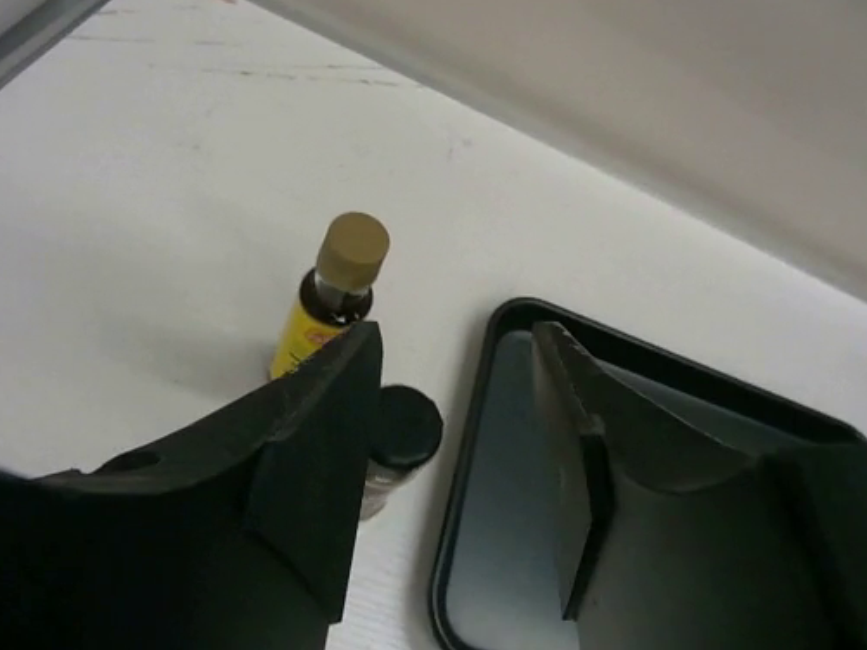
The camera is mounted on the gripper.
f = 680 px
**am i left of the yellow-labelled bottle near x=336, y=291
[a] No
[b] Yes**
a

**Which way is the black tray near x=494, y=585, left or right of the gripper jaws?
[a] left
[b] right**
b

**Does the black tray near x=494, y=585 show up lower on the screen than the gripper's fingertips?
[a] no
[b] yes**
b

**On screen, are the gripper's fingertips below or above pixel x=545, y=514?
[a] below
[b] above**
b

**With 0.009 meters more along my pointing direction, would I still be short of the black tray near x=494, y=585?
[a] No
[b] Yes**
b

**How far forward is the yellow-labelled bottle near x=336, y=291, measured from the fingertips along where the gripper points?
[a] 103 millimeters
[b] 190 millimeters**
a

